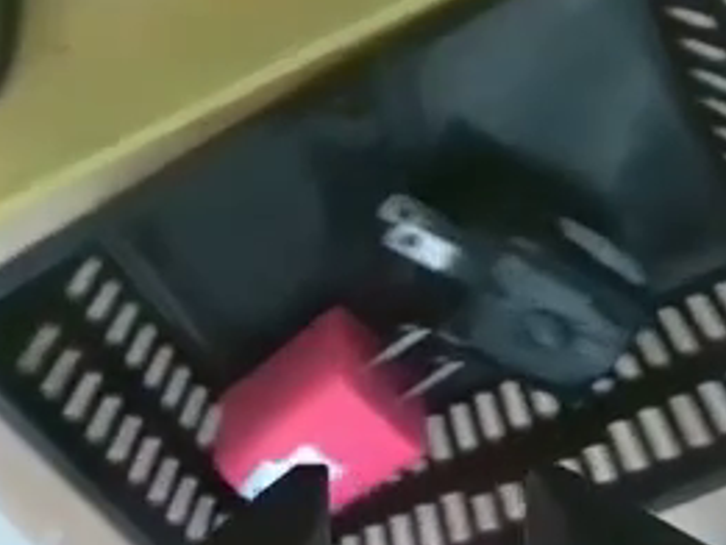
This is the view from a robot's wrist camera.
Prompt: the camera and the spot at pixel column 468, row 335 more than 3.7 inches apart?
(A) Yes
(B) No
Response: A

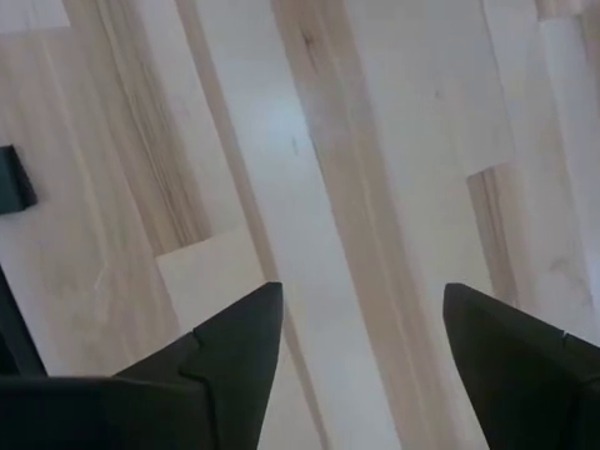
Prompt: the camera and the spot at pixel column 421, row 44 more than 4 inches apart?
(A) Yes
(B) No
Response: A

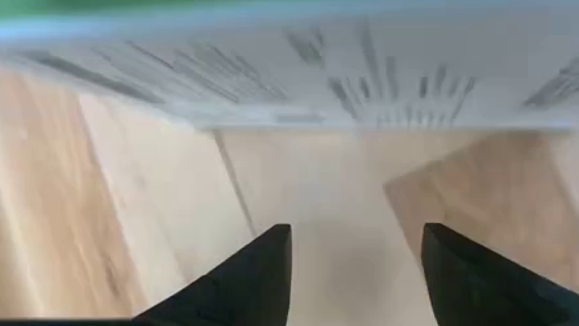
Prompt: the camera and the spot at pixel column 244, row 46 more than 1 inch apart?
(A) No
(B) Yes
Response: B

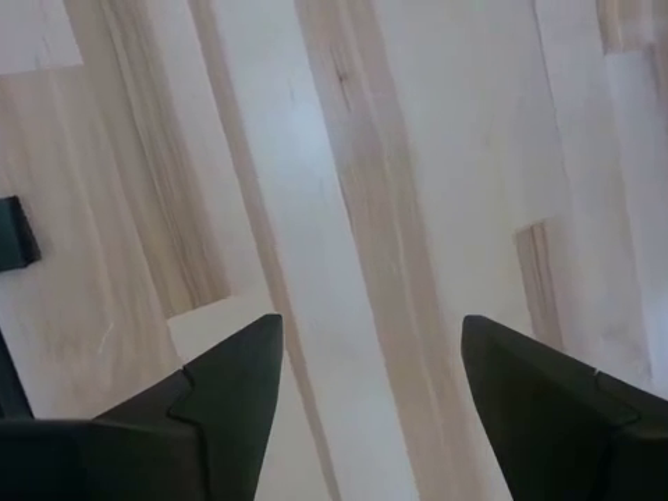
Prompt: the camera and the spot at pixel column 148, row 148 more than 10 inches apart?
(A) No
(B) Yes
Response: A

